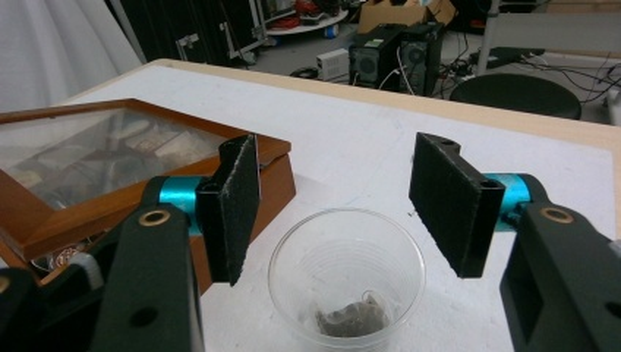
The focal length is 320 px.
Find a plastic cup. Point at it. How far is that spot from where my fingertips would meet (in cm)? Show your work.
Where the fingertips would meet: pixel (335, 194), depth ≈ 11.2 cm
Plastic cup: pixel (347, 266), depth ≈ 18.3 cm
Ahead = object depth - fingertip depth = 18.3 - 11.2 = 7.1 cm
Right of the fingertips ≈ 1.3 cm
Down from the fingertips ≈ 4.6 cm
Straight-line distance = sqrt(ahead^2 + right^2 + down^2) = sqrt(7.1^2 + 1.3^2 + 4.6^2) = 8.6 cm
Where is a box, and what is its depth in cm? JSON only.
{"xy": [85, 151], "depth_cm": 33.4}
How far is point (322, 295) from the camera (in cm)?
18.4
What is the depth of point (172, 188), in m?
0.08
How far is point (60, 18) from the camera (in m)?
1.53
